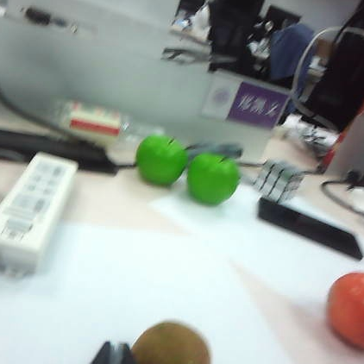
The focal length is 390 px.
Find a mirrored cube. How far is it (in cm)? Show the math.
Position in the image: (280, 179)
Edges: (261, 171), (296, 189)
Apparent size = sqrt((296 - 261)^2 + (189 - 171)^2) = 39 px
Real size ≈ 7.3 cm
Distance from the camera = focal length * real size / apparent size = 390 * 7.3 / 39 = 73.0 cm
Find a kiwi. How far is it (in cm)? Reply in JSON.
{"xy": [173, 359], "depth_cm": 26.5}
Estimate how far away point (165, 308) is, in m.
0.379
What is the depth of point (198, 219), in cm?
56.2
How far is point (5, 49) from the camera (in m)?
0.598
